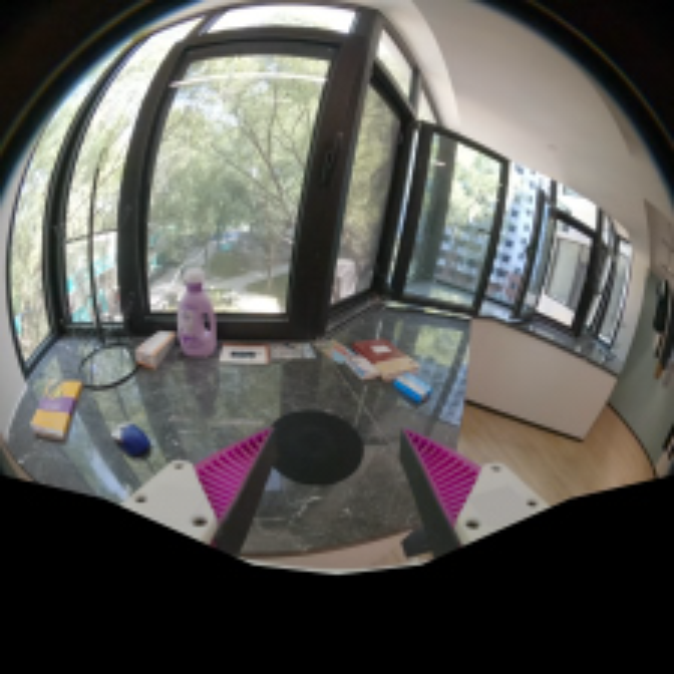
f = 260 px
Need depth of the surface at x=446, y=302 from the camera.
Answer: about 156.5 cm
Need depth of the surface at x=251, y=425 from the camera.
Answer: about 55.7 cm
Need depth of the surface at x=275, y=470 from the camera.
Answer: about 45.9 cm
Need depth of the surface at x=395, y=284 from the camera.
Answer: about 150.9 cm
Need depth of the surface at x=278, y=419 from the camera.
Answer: about 59.3 cm
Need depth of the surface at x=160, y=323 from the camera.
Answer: about 76.2 cm
